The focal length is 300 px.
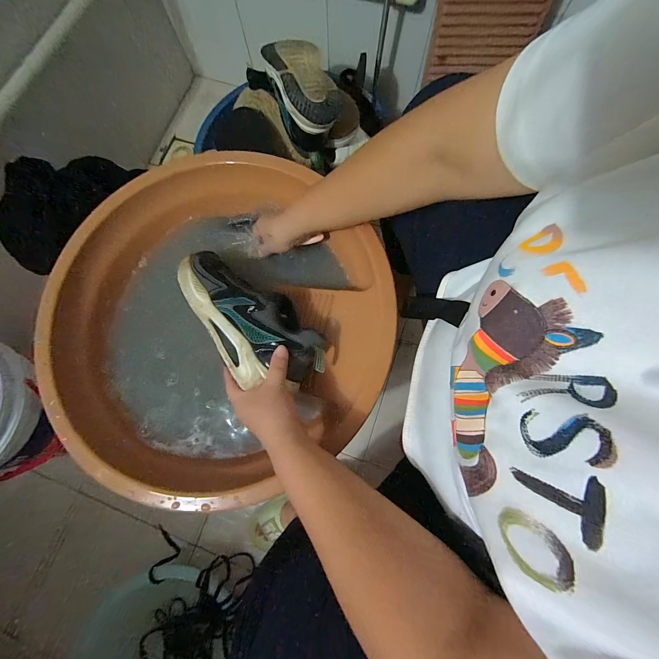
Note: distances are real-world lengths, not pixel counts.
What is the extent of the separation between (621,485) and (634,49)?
0.217m

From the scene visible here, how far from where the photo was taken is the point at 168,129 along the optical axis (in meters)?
1.137

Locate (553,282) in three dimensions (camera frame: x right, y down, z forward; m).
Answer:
(0.128, -0.027, 0.169)

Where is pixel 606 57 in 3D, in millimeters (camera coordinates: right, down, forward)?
(152, -149, 163)

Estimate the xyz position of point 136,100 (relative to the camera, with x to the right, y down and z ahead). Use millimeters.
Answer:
(-668, -790, 1022)

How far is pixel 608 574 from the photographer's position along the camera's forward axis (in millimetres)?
124

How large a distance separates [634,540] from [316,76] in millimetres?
710

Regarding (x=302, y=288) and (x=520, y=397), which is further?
(x=302, y=288)

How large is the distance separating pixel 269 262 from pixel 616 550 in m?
0.479

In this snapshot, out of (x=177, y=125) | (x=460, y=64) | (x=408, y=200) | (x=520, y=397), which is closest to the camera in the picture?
(x=520, y=397)

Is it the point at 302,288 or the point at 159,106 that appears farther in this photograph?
the point at 159,106

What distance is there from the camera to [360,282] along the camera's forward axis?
44.3 centimetres

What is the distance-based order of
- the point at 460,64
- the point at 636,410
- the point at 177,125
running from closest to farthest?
the point at 636,410 → the point at 460,64 → the point at 177,125

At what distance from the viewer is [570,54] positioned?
0.173m

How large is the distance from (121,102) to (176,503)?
1.288m

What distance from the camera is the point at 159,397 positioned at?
0.445 m

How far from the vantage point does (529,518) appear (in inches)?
6.16

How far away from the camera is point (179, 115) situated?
110.8cm

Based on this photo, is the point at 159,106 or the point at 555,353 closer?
the point at 555,353

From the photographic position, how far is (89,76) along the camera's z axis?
918mm

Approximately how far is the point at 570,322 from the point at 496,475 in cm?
9.9

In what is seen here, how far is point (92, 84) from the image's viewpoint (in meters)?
0.936

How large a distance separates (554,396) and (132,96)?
4.681 ft
